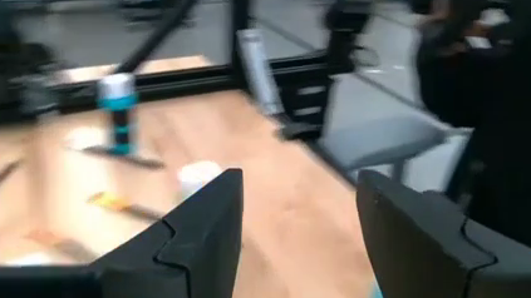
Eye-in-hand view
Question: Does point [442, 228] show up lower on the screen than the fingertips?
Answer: Yes.

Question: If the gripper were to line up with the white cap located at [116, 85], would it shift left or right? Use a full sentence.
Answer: Compared with the jaws, the white cap located at [116, 85] is off to the left.

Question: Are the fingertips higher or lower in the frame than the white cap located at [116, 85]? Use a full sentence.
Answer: The fingertips are lower in the frame.

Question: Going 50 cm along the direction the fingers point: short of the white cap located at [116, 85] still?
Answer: No.

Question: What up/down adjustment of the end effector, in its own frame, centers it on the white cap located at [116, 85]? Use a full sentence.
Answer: The gripper's vertical error to the white cap located at [116, 85], expressed in its own frame, is 7.1 cm down.

